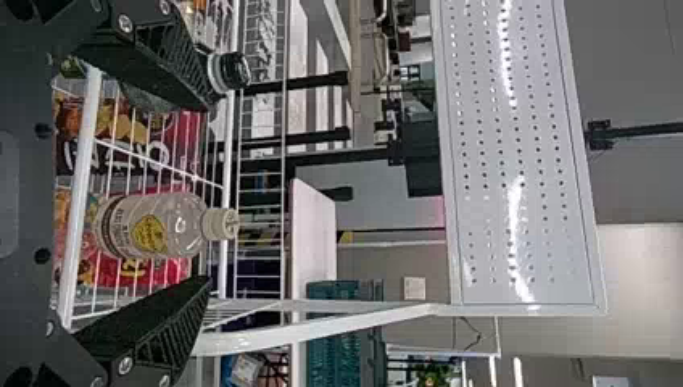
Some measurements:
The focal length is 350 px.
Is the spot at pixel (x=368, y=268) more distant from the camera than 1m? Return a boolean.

True

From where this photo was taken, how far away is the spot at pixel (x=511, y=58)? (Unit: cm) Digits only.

49.9

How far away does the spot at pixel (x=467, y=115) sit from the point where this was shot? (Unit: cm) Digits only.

48.1

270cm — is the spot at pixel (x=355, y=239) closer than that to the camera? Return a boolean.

True

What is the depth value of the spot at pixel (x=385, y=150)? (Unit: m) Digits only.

1.449

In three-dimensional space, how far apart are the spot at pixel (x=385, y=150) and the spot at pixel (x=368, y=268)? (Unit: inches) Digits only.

36.1

